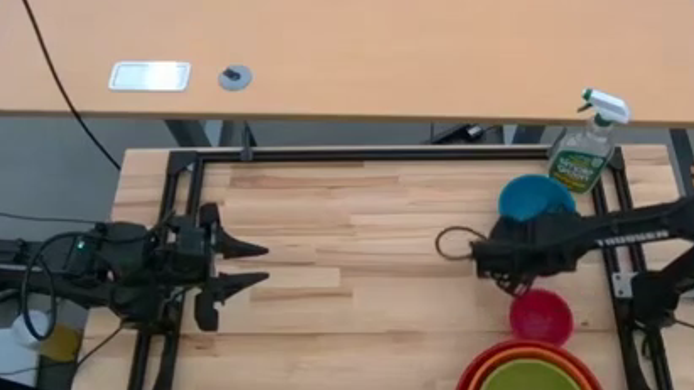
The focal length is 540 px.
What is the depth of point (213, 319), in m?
0.72
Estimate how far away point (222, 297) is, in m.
0.76
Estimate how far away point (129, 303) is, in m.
0.89
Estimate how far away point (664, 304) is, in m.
0.89
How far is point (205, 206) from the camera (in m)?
0.80
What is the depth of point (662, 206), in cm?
69.1
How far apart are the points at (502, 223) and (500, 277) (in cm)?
9.8
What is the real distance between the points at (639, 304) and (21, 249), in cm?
96.0
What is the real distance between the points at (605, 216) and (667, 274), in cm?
21.5
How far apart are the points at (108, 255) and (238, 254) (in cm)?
19.3
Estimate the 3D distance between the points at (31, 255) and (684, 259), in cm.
94.8
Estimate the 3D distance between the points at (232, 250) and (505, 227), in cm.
44.5
